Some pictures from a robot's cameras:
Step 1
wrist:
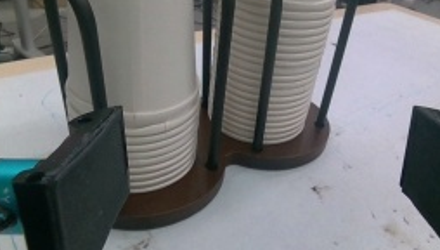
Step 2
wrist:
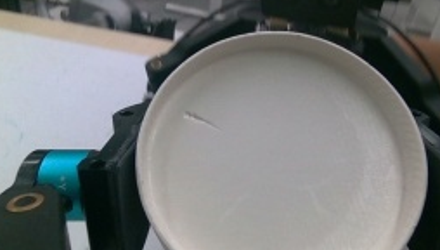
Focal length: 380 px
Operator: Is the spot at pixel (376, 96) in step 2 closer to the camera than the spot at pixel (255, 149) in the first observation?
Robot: yes
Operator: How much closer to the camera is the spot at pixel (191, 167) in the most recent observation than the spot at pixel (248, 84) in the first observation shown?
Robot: 15.8 cm
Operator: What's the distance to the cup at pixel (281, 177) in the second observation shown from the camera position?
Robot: ~8.2 cm
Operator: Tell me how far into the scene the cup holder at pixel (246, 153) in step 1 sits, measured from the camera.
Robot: ~25.7 cm
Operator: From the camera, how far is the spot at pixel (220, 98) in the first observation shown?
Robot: ~21.3 cm
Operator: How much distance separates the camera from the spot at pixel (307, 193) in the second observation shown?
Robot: ~8.0 cm
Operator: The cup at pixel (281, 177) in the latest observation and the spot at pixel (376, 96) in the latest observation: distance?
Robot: ~2.9 cm
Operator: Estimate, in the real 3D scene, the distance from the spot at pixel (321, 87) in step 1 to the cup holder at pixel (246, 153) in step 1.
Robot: ~15.7 cm
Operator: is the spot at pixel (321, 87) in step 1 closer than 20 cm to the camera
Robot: no
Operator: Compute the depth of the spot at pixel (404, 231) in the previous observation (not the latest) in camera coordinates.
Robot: ~22.5 cm
